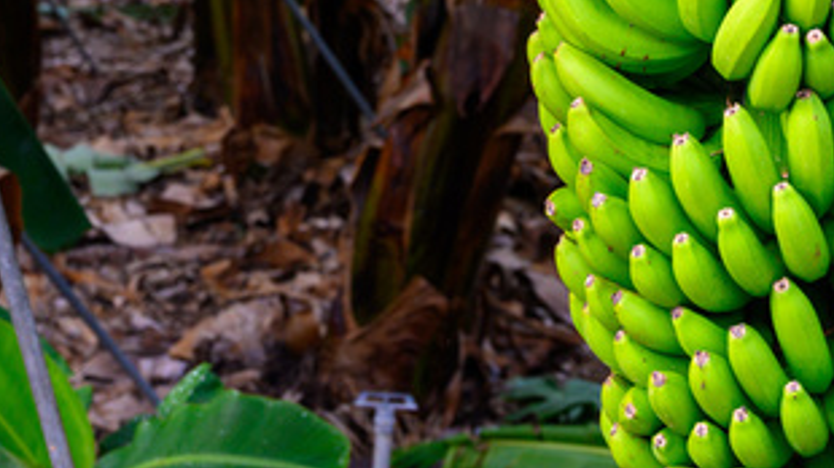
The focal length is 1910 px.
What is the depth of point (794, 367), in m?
1.517
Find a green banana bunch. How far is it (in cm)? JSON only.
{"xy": [781, 36], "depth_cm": 145.7}
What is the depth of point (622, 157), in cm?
156.1
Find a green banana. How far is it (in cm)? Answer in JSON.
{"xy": [800, 337], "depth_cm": 150.3}
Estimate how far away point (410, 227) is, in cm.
414.2
